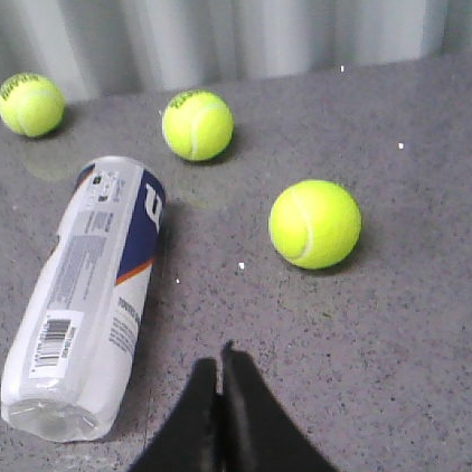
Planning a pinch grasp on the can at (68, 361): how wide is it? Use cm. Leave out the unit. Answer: 7.1
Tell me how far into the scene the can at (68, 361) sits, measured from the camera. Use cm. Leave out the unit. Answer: 30.9
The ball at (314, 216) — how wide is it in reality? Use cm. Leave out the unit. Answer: 6.5
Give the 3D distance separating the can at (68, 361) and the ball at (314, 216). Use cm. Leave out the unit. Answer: 18.6
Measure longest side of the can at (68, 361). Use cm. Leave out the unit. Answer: 21.1
